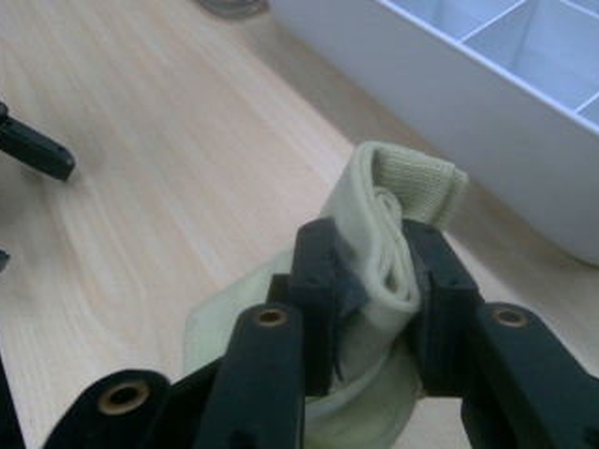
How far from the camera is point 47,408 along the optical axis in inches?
7.89

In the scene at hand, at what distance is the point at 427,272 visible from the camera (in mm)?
77

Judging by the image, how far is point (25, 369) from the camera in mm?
213

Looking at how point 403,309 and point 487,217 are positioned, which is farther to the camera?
point 487,217

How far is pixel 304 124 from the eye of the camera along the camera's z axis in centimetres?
25.5

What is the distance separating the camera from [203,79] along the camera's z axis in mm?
293

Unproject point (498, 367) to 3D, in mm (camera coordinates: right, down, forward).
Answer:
(29, 21, 57)

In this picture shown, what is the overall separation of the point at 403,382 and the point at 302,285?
3.4 cm

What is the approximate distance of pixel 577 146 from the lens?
128 mm

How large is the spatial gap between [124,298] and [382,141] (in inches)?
6.57

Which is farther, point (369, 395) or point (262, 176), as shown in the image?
point (262, 176)

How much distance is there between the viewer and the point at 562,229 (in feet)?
0.55

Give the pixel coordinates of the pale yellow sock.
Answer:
(384, 253)

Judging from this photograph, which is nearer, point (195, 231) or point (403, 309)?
point (403, 309)

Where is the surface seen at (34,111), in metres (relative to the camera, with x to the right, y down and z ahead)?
(-0.194, -0.083, 0.311)

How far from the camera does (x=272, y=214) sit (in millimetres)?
228

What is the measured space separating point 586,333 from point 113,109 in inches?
12.34

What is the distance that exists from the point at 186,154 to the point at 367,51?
0.13 meters
